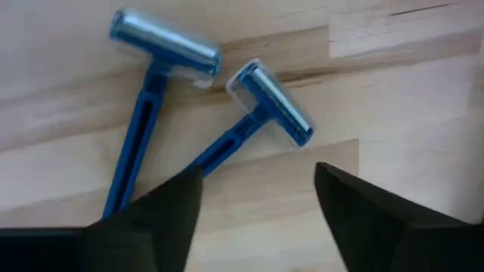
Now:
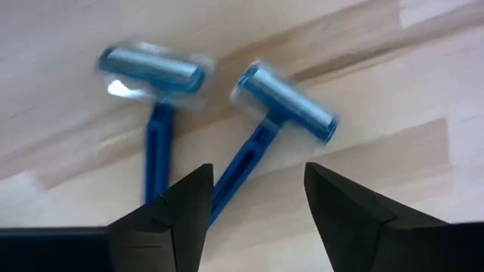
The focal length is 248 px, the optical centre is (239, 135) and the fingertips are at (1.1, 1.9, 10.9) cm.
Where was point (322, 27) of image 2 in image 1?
[264, 44]
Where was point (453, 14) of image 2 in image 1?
[368, 55]
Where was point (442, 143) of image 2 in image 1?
[355, 159]
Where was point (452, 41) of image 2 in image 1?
[366, 77]
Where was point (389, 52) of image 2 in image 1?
[317, 77]
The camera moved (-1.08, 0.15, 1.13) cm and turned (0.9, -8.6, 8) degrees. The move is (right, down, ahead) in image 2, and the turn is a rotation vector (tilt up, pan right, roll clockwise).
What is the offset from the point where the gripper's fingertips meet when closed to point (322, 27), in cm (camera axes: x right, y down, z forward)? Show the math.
In image 1: (264, 44)
Lens distortion: small
Corrected for the turn = (264, 44) rotated by (-0.9, 8.6, -8) degrees = (289, 41)
Shift in x = 289 − 322 = -33 px
Pixels from centre = 289 − 239 = 50 px
Depth = (focal length × move right − pixels from centre × move ahead) ÷ shift = (248 × (-1.08) − 50 × 1.13) ÷ (-33) = (-267.84 − 56.5) ÷ (-33) = -324.34 ÷ (-33) = 9.8 cm
Right of the camera = (x − centre x) × depth ÷ focal length = (322 − 239) × 9.8 ÷ 248 = 3.3 cm
Down from the camera = (y − centre y) × depth ÷ focal length = (27 − 135) × 9.8 ÷ 248 = -4.3 cm
From the fingertips = (right, down, depth) − fingertips = (3.3, -4.3, 9.8) − (1.1, 1.9, 10.9) = (2.2, -6.2, -1.1) cm
Would the fingertips close on that exact spot? no
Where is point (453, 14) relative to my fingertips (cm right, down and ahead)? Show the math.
In image 1: (368, 55)
Lens distortion: small
Corrected for the turn = (368, 55) rotated by (-0.9, 8.6, -8) degrees = (405, 31)
Shift in x = 405 − 453 = -48 px
Pixels from centre = 405 − 239 = 166 px
Depth = (focal length × move right − pixels from centre × move ahead) ÷ shift = (248 × (-1.08) − 166 × 1.13) ÷ (-48) = (-267.84 − 187.58) ÷ (-48) = -455.42 ÷ (-48) = 9.5 cm
Right of the camera = (x − centre x) × depth ÷ focal length = (453 − 239) × 9.5 ÷ 248 = 8.2 cm
Down from the camera = (y − centre y) × depth ÷ focal length = (14 − 135) × 9.5 ÷ 248 = -4.6 cm
From the fingertips = (right, down, depth) − fingertips = (8.2, -4.6, 9.5) − (1.1, 1.9, 10.9) = (7.1, -6.5, -1.4) cm
Would the fingertips close on that exact spot? no
